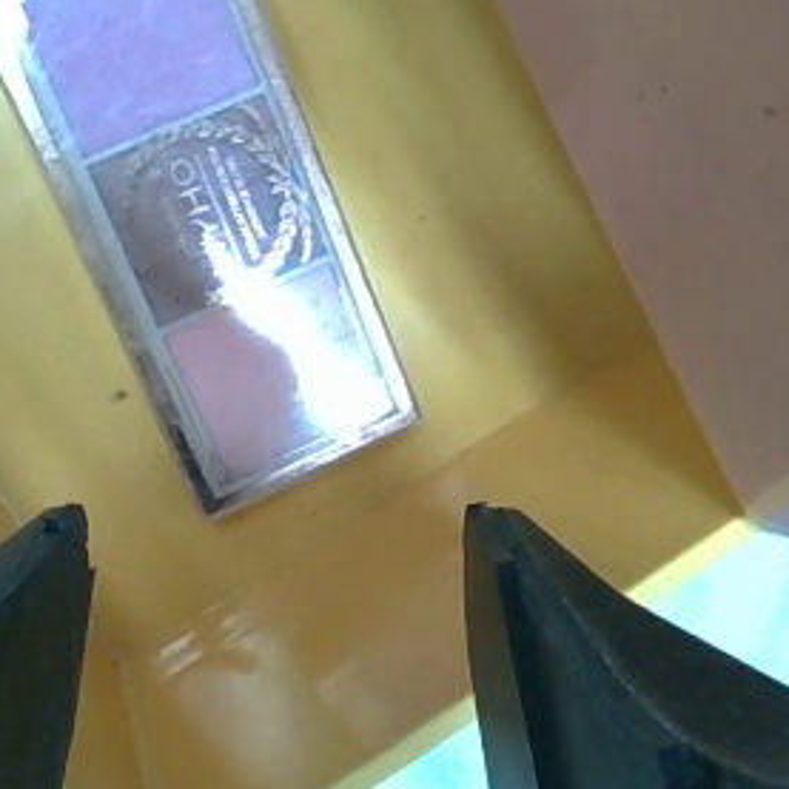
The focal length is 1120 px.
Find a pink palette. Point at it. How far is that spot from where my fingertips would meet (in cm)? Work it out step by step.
Where the fingertips would meet: at (280, 533), depth ≈ 14.9 cm
Pink palette: at (123, 29), depth ≈ 19.3 cm
Forward = object depth - fingertip depth = 19.3 - 14.9 = 4.4 cm
Right of the fingertips ≈ -2.9 cm
Down from the fingertips ≈ -8.1 cm
Straight-line distance = √(forward² + right² + down²) = √(4.4² + (-2.9)² + (-8.1)²) = 9.7 cm
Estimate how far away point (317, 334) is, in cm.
21.0
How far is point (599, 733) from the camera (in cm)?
8.1
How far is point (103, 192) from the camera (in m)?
0.197
